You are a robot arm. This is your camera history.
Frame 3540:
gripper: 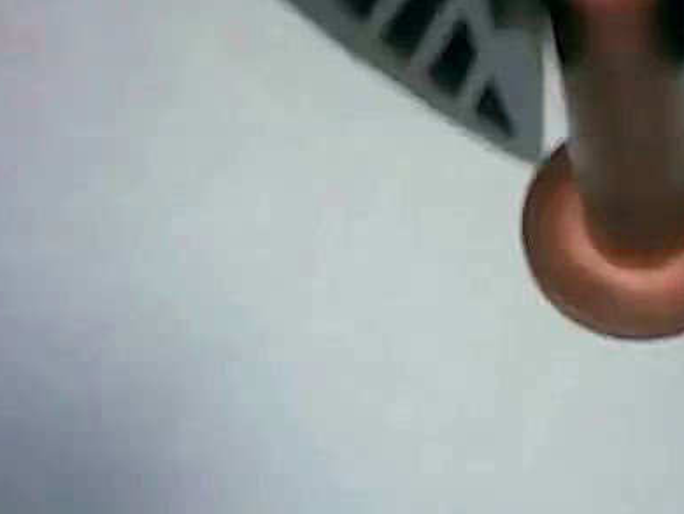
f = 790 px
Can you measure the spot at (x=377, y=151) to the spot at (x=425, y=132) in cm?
Somewhere around 2 cm.
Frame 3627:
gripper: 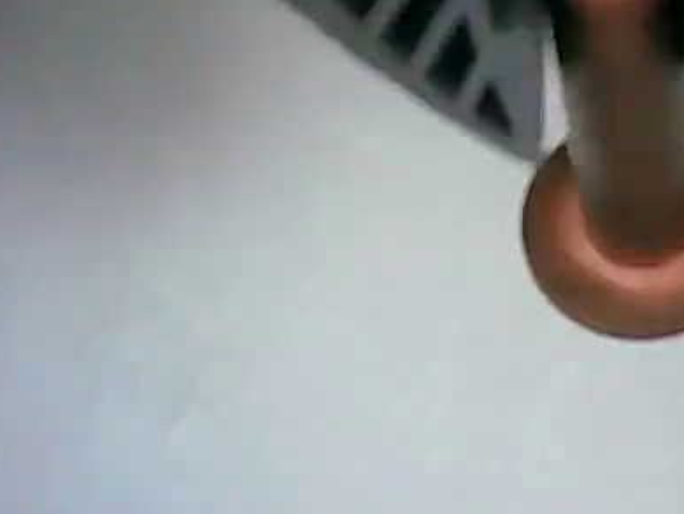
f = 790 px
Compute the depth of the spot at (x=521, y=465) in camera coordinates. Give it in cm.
25 cm, roughly.
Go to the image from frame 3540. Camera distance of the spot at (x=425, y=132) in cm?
That's 30 cm.
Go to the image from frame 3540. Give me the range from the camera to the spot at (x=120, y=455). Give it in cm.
Somewhere near 29 cm.
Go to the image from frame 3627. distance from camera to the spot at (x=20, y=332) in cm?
About 31 cm from the camera.
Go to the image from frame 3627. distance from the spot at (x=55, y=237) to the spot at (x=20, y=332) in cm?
approx 4 cm
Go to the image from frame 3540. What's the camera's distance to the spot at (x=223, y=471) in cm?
Its depth is about 28 cm.
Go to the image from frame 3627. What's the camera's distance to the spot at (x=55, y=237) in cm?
Roughly 32 cm from the viewpoint.
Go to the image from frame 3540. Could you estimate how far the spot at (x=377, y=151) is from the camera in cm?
I'd estimate 30 cm.
